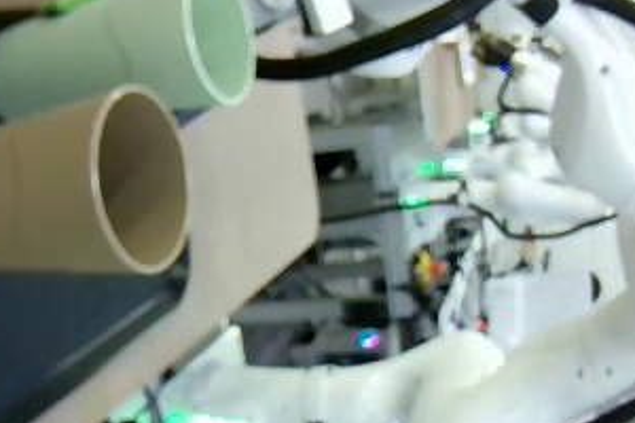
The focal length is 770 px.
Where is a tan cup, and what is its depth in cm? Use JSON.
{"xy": [79, 191], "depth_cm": 31.3}
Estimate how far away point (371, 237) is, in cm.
221.5
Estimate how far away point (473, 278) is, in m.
2.68
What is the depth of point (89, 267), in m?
0.35
